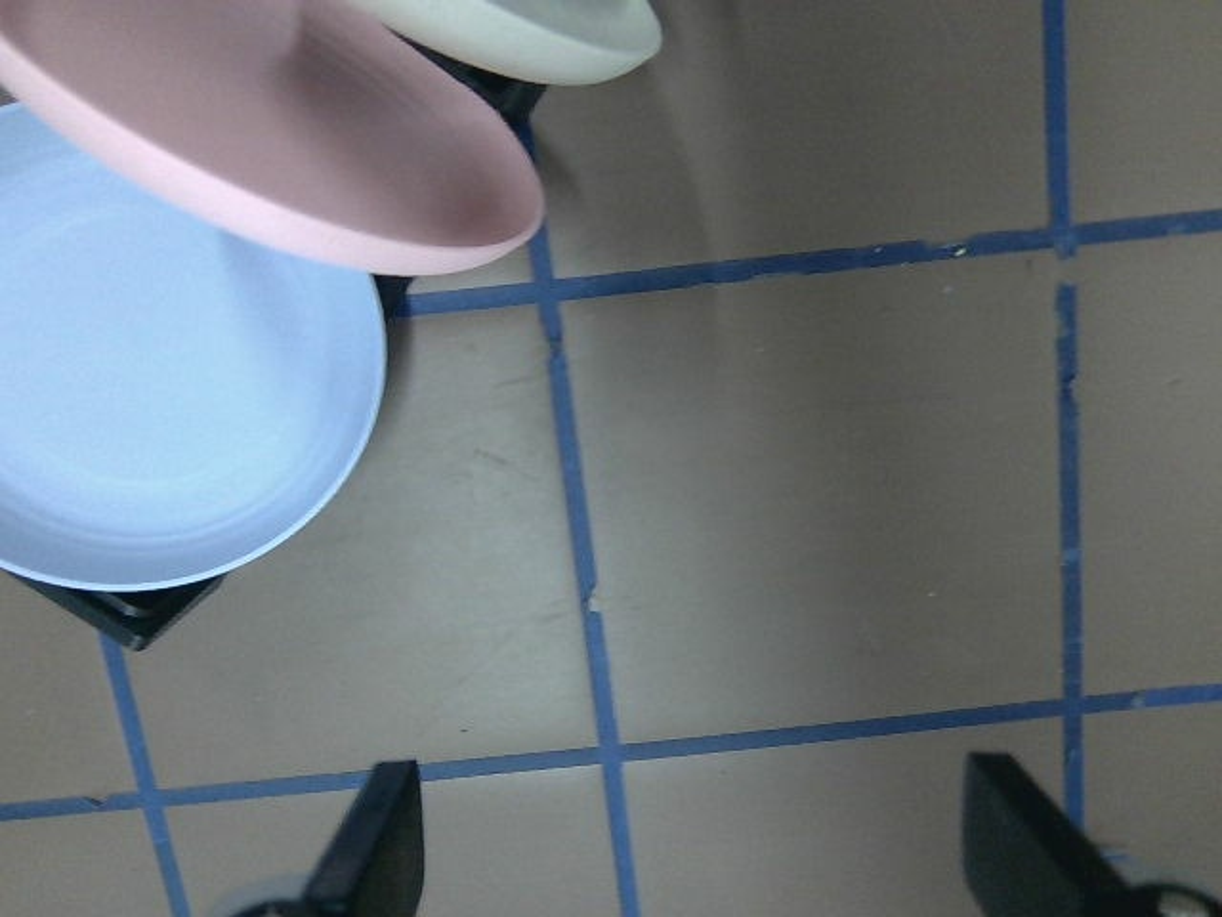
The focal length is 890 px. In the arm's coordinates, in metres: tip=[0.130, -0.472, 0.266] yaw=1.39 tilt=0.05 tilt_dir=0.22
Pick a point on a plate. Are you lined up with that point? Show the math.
Plate: at (281, 119)
Spot straight below the gripper: (634, 491)
Error right in the image ≈ -0.109 m
Error up in the image ≈ 0.146 m
Image right, in the arm's axes = (cos(yaw), sin(yaw)) = (cos(1.39), sin(1.39)) = (0.180, 0.984)
Image up, in the arm's axes = (-sin(yaw), cos(yaw)) = (-0.984, 0.180)
Move = error right * image right + error up * image up = -0.109 * (0.180, 0.984) + 0.146 * (-0.984, 0.180) = (-0.163, -0.081) m
New position = tip + move = (0.130, -0.472) + (-0.163, -0.081) = (-0.033, -0.553) m
Length of the move = sqrt((-0.163)^2 + (-0.081)^2) = 0.182 m
Lined up (within 0.02 m)? 0.182 >= 0.02, so no
